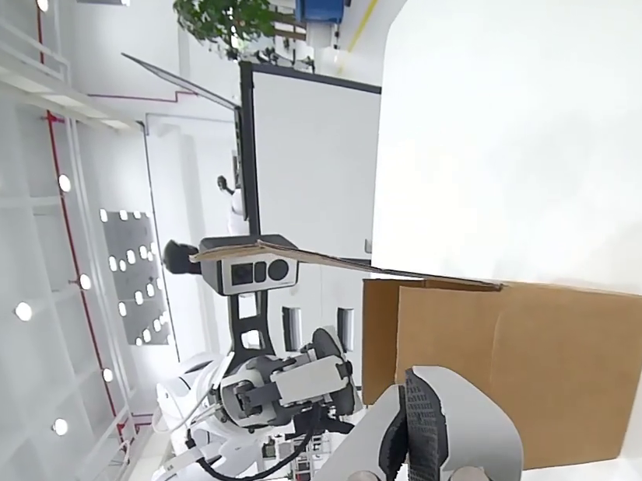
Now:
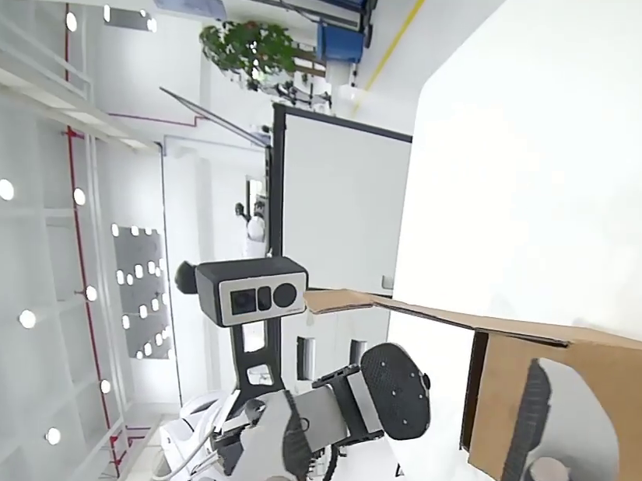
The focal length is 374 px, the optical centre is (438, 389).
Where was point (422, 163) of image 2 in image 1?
[393, 117]
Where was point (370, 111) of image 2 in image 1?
[353, 72]
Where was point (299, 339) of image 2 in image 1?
[285, 309]
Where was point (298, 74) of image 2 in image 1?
[279, 40]
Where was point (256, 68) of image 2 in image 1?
[234, 36]
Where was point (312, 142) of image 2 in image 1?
[282, 104]
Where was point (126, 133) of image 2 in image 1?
[107, 113]
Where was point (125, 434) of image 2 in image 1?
[132, 421]
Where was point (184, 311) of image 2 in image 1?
[178, 294]
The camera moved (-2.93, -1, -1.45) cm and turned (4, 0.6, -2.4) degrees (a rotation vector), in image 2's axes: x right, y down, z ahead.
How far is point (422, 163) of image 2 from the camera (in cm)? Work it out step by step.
In image 1: (393, 117)
Lens distortion: too large to triangulate
Estimated depth ≈ 53.9 cm
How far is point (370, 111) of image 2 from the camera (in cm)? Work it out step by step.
In image 1: (353, 72)
Lens distortion: too large to triangulate
Estimated depth ≈ 366.5 cm
